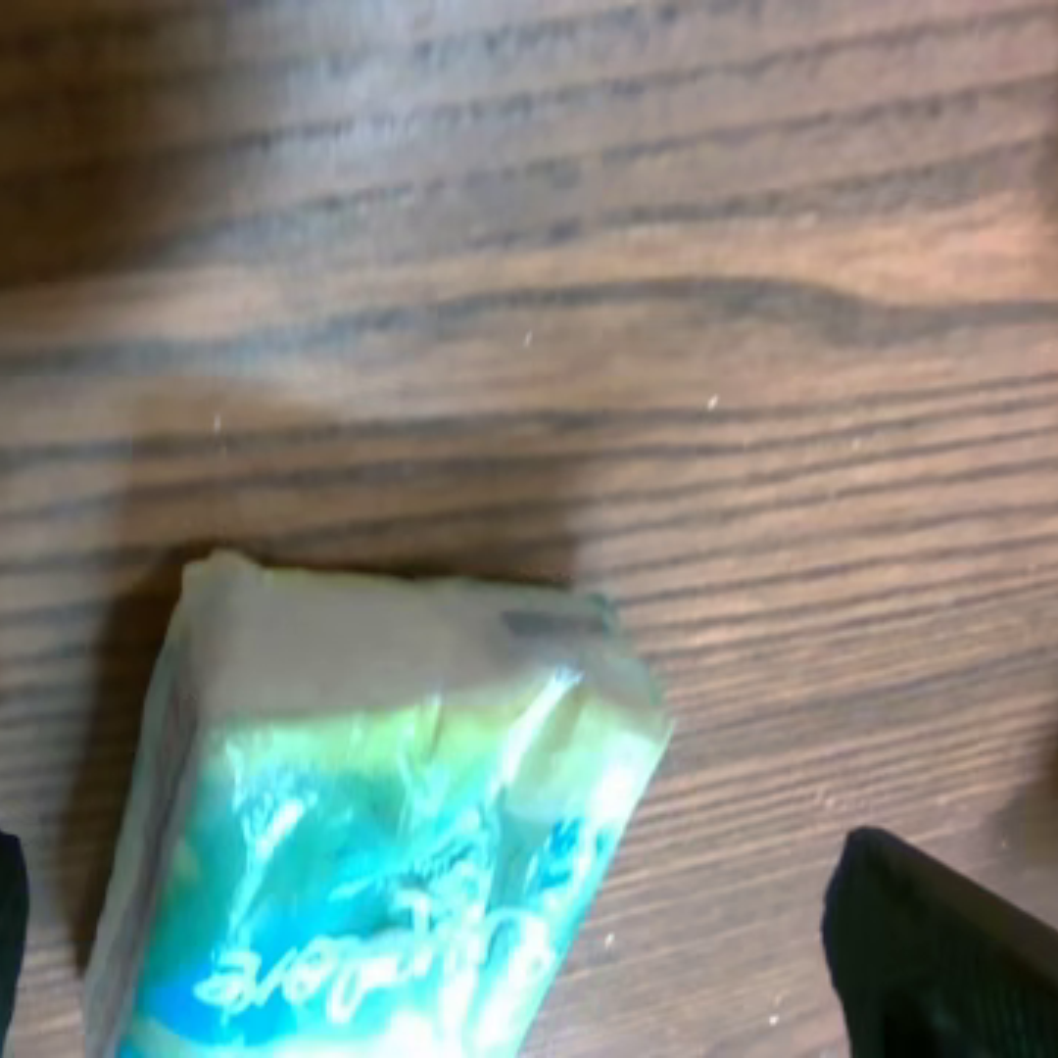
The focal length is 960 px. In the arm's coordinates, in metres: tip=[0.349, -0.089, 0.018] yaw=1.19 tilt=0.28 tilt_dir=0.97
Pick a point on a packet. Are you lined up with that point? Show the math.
Packet: at (404, 733)
Where the gripper would land: (407, 869)
Offset right in the picture ~ 0.001 m
Offset up in the picture ~ 0.017 m
Picture right, in the arm's axes = (cos(yaw), sin(yaw)) = (cos(1.19), sin(1.19)) = (0.372, 0.928)
Picture up, in the arm's axes = (-sin(yaw), cos(yaw)) = (-0.928, 0.372)
Move = offset right * picture right + offset up * picture up = 0.001 * (0.372, 0.928) + 0.017 * (-0.928, 0.372) = (-0.015, 0.007) m
Goal = tip + move = (0.349, -0.089) + (-0.015, 0.007) = (0.334, -0.082) m
Distance to move = sqrt((-0.015)**2 + 0.007**2) = 0.017 m
Lined up (within 0.02 m)? 0.017 < 0.02, so yes
